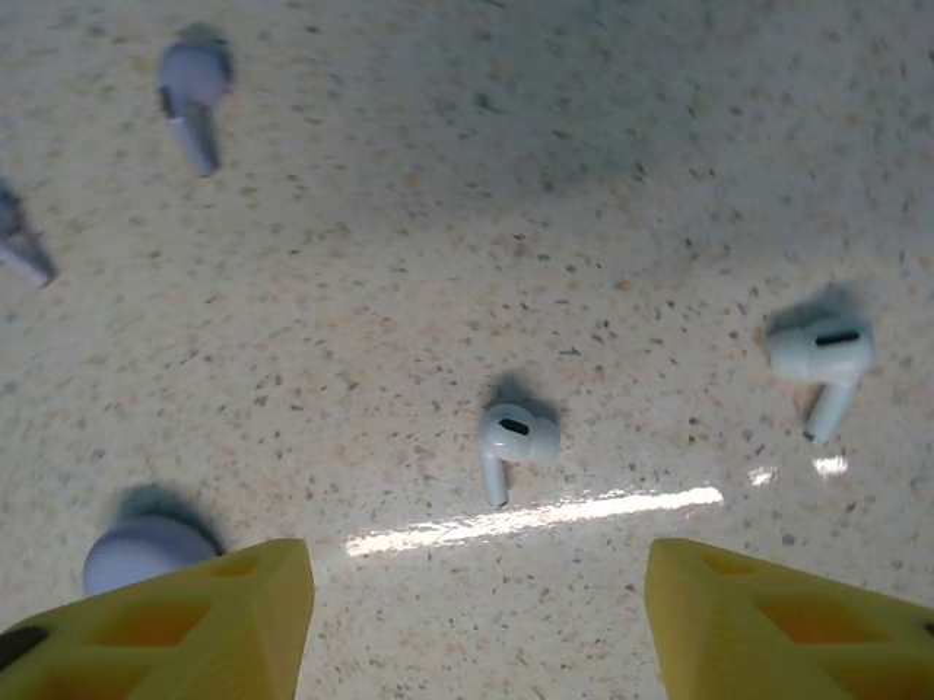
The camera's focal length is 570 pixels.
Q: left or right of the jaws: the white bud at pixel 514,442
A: Right, no doubt.
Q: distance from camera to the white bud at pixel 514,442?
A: About 6.0 inches from the camera.
